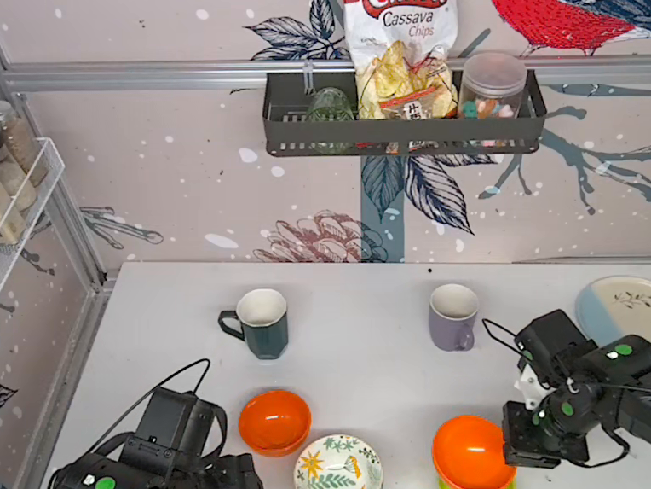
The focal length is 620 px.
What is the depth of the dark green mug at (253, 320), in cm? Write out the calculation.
Opposite edges: (253, 288), (253, 351)
Real span ≈ 10.6 cm
Span in pixels = 351 − 288 = 63 px
Distance = focal length × real span ÷ span in pixels = 620 × 10.6 ÷ 63 = 104.3 cm
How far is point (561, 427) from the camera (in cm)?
68.3
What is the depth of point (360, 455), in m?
0.886
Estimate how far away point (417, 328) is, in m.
1.150
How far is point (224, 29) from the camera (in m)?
0.919
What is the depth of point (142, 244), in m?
1.228
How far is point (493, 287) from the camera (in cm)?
121.1
